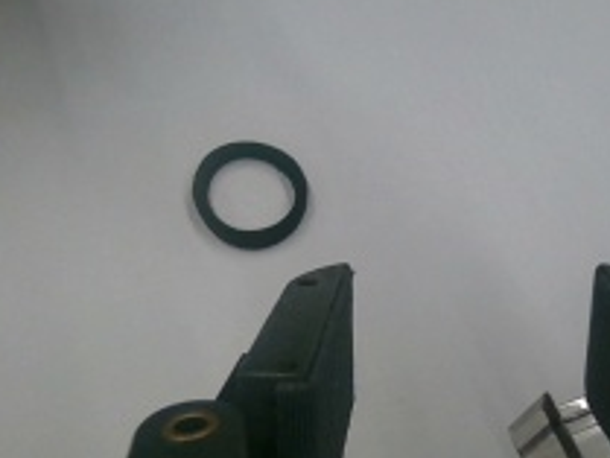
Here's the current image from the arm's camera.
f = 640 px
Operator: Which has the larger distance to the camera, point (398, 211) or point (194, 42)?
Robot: point (194, 42)
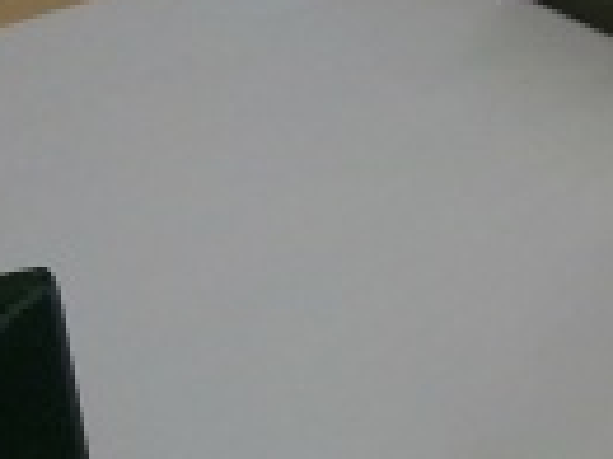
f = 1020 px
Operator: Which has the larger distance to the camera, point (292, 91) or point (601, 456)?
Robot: point (292, 91)
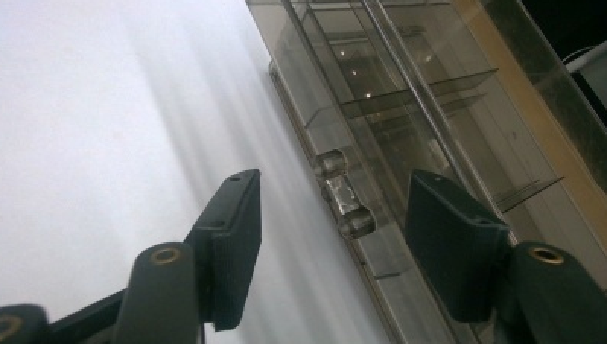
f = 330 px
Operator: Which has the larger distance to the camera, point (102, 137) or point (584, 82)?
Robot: point (584, 82)
